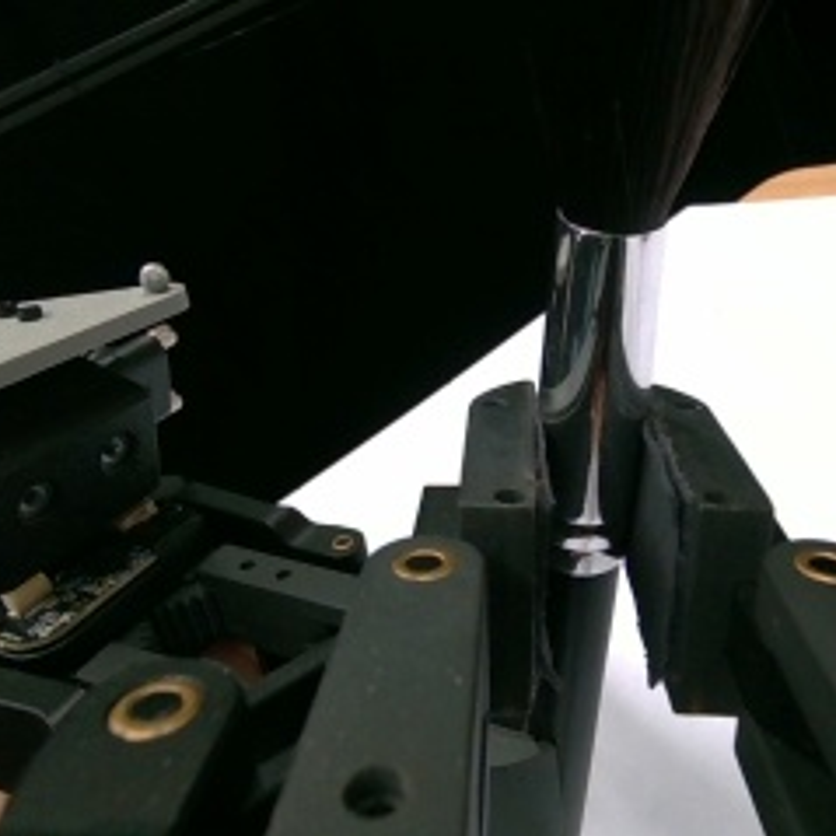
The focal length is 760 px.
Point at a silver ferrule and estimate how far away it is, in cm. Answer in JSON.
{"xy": [606, 264], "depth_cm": 7.9}
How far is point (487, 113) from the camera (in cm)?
99.8
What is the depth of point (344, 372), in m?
0.911
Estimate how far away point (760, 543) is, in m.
0.075
